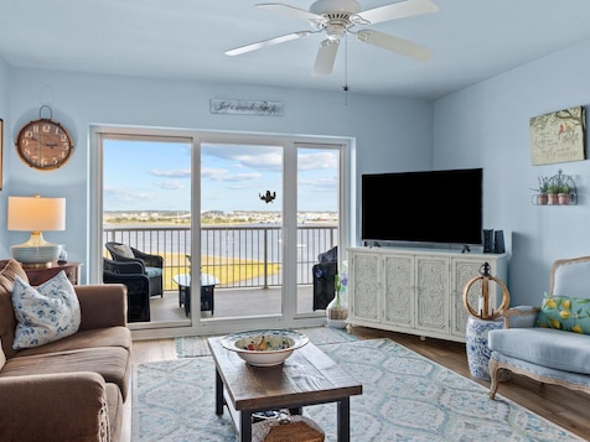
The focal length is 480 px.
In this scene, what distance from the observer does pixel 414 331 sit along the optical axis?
14.4 feet

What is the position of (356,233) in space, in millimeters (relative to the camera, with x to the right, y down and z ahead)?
(648, 130, 5031)

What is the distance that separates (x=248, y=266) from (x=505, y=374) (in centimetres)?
262

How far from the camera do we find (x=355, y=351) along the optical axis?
13.5 ft

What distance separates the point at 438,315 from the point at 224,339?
2.40m

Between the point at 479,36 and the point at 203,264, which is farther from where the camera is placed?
the point at 203,264

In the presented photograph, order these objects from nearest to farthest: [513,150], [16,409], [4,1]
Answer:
[16,409]
[4,1]
[513,150]

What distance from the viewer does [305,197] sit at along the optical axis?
5.04 meters

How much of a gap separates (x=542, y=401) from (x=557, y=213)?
1454 mm

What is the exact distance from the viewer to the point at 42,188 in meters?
4.14

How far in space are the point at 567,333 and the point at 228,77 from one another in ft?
11.0

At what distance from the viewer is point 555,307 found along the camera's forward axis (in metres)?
3.12

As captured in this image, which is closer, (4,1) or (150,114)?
(4,1)

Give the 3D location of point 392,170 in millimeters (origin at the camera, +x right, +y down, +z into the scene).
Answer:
(1062, -555, 5195)

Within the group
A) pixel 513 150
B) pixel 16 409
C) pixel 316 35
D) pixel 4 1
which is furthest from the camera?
pixel 513 150

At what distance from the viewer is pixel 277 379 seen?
85.7 inches

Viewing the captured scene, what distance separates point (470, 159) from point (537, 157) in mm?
930

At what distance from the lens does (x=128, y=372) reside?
2.59 metres

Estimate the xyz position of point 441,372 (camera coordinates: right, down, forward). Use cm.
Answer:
(110, 113, 357)

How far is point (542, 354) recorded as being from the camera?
279 centimetres

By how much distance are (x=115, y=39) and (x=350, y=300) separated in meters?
3.08

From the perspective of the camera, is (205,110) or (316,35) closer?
(316,35)

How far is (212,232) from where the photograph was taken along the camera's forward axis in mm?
4801
